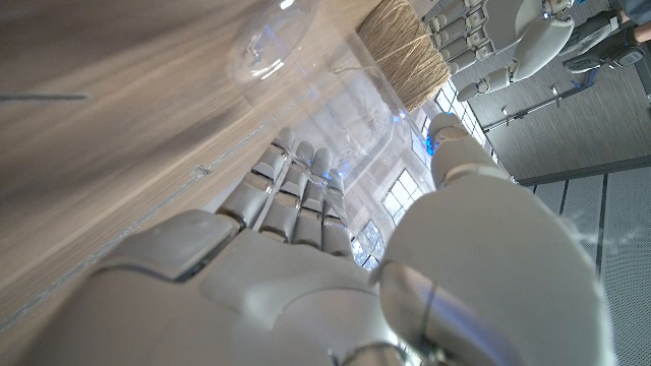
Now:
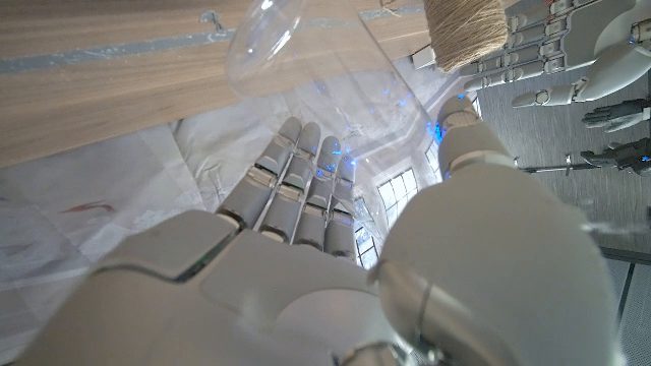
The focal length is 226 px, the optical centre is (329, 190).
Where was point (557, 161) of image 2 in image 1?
[544, 96]
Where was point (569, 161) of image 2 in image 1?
[555, 92]
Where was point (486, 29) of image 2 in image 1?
[428, 78]
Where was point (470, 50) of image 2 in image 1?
[420, 97]
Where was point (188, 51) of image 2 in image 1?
[185, 191]
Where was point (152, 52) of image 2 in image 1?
[158, 210]
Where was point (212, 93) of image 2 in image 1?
[209, 193]
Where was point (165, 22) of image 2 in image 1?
[164, 193]
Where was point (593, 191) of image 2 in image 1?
[589, 112]
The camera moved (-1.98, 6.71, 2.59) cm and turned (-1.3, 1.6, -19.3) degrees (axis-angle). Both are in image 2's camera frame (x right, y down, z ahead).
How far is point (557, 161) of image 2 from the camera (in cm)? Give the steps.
Same point in image 1: (544, 96)
Lens distortion: small
With the camera's turn undone = (544, 96) rotated by (1.3, -1.6, 19.3) degrees = (553, 167)
Parallax in y = 167 - 161 = 6 px, too small to triangulate
Depth: about 152.6 cm
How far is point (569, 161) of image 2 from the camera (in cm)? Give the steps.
Same point in image 1: (555, 92)
Lens distortion: small, but non-square pixels can throw off triangulation
Depth: about 148.6 cm
